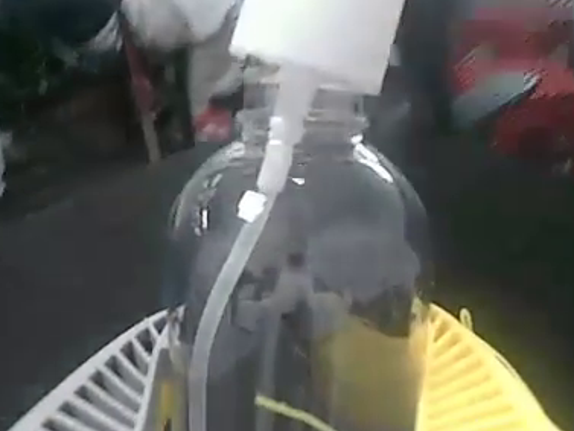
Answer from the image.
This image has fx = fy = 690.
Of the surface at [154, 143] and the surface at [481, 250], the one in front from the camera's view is the surface at [481, 250].
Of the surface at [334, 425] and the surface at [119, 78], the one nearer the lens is the surface at [334, 425].
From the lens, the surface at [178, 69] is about 1.92 m away.
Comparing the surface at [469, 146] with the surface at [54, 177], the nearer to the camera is the surface at [469, 146].
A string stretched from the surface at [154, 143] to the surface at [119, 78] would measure 0.22 m.
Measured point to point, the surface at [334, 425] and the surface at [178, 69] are 1.89 m apart.
